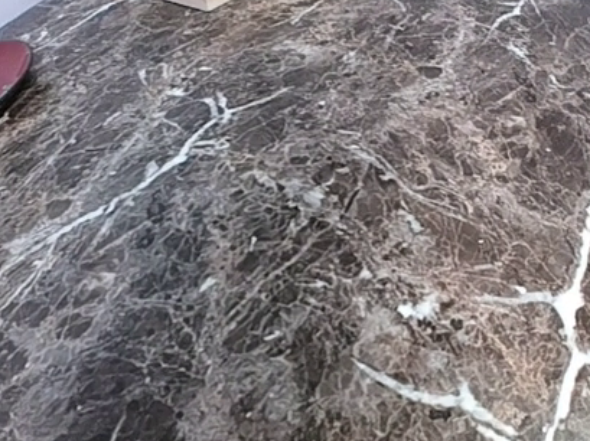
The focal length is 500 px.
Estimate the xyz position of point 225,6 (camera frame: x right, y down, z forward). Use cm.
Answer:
(-5.6, -18.7, 40.2)

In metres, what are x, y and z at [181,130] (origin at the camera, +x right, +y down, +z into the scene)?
(-0.069, -0.056, 0.294)

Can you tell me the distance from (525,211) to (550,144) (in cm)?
5.8

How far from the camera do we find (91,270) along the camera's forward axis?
23.1 cm

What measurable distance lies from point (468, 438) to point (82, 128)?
0.956ft

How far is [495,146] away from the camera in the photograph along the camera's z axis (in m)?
0.26

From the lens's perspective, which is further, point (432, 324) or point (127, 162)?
point (127, 162)

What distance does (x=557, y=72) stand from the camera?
1.000 feet

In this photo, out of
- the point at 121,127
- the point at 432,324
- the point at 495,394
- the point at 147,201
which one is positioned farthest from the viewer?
the point at 121,127

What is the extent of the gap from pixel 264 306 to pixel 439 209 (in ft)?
0.32

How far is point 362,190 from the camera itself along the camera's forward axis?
24.8cm

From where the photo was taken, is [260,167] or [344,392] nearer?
[344,392]

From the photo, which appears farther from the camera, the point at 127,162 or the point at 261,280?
the point at 127,162

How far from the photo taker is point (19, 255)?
0.797 ft

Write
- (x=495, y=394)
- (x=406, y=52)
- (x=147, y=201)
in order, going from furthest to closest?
(x=406, y=52)
(x=147, y=201)
(x=495, y=394)

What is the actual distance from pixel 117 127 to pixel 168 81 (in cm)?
5.3

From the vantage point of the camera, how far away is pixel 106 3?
1.480 ft

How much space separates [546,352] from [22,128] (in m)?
0.36

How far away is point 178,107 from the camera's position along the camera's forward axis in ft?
1.02

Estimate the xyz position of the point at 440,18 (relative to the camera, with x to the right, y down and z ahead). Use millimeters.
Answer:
(117, -159, 359)

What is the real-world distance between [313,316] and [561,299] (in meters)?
0.11

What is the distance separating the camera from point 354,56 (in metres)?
0.33

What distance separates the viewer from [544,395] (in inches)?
6.78
